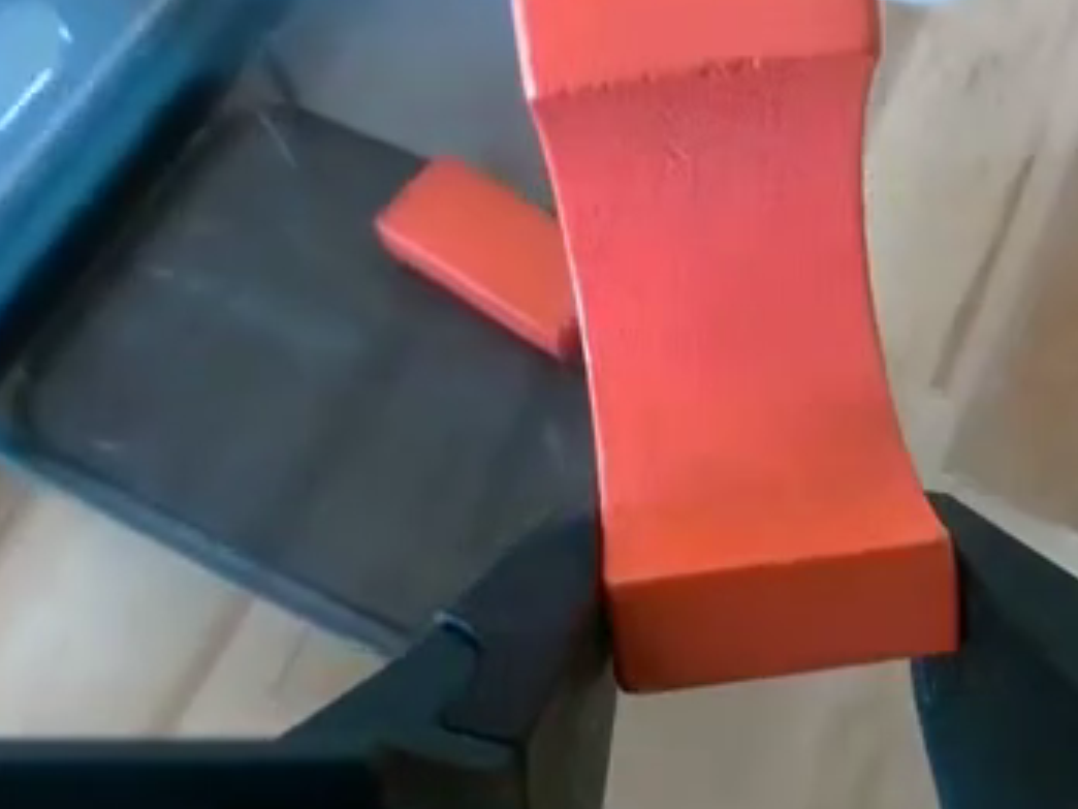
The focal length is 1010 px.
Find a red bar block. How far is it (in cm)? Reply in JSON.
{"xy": [701, 51], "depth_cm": 8.8}
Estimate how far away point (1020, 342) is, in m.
0.270
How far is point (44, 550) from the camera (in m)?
0.249
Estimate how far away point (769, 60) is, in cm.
8.8
